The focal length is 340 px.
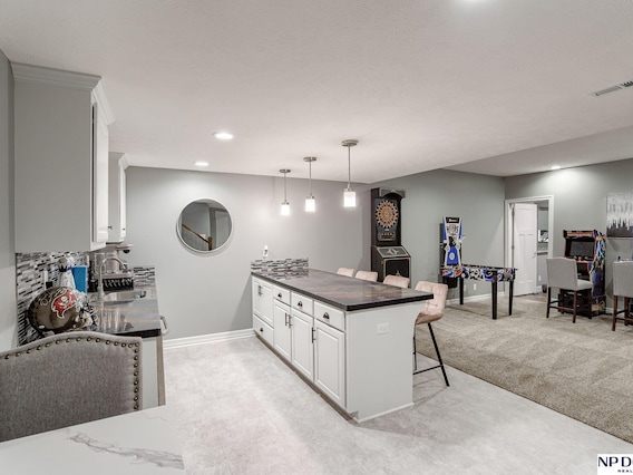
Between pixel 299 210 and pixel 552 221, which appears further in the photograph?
pixel 552 221

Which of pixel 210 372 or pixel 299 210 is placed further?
pixel 299 210

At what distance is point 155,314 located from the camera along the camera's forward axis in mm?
2266

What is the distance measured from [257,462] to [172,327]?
2660 millimetres

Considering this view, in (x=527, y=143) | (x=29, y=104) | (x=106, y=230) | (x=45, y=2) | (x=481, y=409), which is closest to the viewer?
(x=45, y=2)

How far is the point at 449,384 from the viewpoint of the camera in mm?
3109

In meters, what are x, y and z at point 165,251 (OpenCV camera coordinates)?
(-1.88, 0.17, 4.30)

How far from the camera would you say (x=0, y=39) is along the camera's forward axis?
1.46 metres

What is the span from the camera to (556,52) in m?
1.56

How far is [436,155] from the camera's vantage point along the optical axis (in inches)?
144

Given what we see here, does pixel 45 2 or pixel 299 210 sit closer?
pixel 45 2

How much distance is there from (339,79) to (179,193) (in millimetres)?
3166

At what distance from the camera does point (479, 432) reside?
2385mm

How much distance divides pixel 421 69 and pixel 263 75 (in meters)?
0.81

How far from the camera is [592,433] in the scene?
2338 mm

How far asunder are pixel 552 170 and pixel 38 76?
7.25m

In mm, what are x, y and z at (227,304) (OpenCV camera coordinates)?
(-1188, 906, 4618)

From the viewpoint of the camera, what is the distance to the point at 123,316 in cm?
225

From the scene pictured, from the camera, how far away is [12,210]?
5.47ft

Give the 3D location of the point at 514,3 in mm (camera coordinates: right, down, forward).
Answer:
(706, -832, 1212)

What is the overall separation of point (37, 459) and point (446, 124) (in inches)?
110

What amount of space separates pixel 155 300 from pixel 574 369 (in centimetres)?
398

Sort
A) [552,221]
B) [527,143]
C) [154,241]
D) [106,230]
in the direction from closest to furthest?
[106,230] → [527,143] → [154,241] → [552,221]
